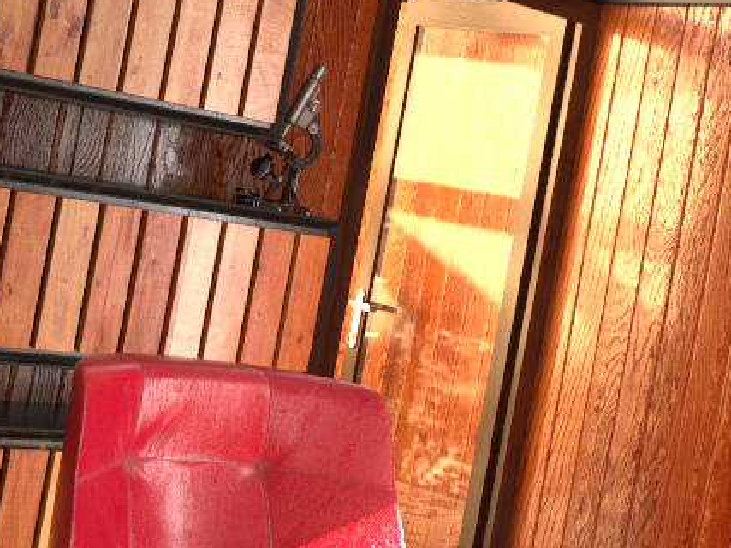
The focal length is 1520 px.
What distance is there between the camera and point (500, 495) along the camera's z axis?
14.2 ft

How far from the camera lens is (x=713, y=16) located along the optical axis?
3915 mm

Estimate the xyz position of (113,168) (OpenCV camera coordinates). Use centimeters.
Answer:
(-57, -24, 354)

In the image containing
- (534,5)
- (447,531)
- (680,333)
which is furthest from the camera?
(447,531)

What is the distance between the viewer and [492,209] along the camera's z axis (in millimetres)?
4454

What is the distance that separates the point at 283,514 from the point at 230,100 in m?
1.09

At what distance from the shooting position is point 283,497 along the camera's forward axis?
2.58m

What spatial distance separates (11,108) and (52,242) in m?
0.40

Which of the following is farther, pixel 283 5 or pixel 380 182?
pixel 380 182

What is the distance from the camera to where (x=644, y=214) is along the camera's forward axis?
4045mm

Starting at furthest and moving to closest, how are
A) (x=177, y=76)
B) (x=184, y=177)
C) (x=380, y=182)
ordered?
(x=380, y=182)
(x=184, y=177)
(x=177, y=76)

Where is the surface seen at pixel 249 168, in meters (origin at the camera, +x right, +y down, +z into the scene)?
(-0.28, -0.26, 3.73)

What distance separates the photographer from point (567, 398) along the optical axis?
13.8ft

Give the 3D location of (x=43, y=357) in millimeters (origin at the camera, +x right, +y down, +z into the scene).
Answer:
(-648, 166, 3208)

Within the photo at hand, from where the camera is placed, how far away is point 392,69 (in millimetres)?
5101

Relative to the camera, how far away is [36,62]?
3076 millimetres

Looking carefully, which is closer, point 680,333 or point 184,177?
point 184,177

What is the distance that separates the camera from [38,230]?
3.13 metres

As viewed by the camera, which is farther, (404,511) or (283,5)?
(404,511)

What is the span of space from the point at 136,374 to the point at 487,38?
2362 mm

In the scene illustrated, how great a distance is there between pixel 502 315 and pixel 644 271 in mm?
516

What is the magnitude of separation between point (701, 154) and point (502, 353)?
0.86 meters

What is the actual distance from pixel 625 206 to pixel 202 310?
132 centimetres
